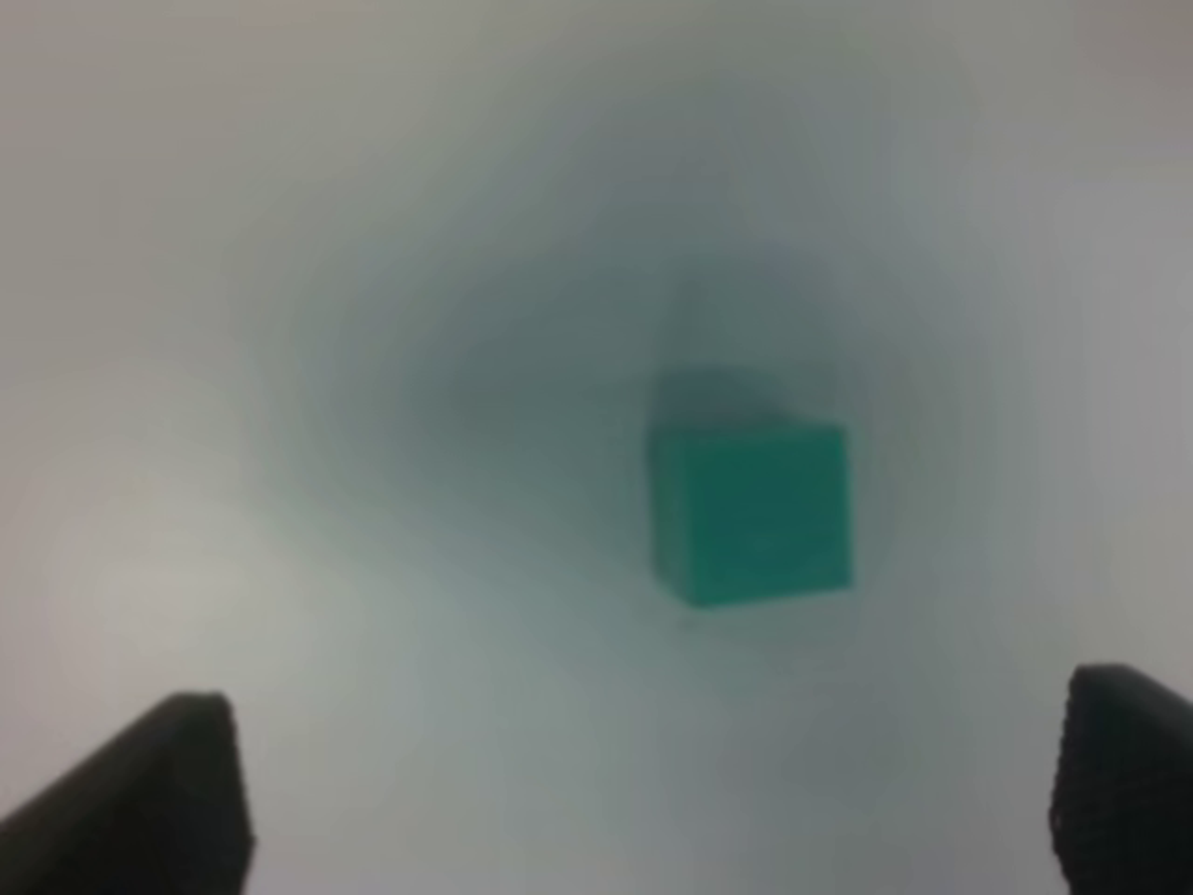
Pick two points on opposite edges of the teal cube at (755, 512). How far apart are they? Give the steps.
True size ~ 5.0 cm
Edge pixels: (653, 518), (849, 508)
Size in pixels = sqrt((849 - 653)**2 + (518 - 508)**2) = 196 px
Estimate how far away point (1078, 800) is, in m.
0.114
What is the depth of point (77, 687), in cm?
26.6
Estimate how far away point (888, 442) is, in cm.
29.9
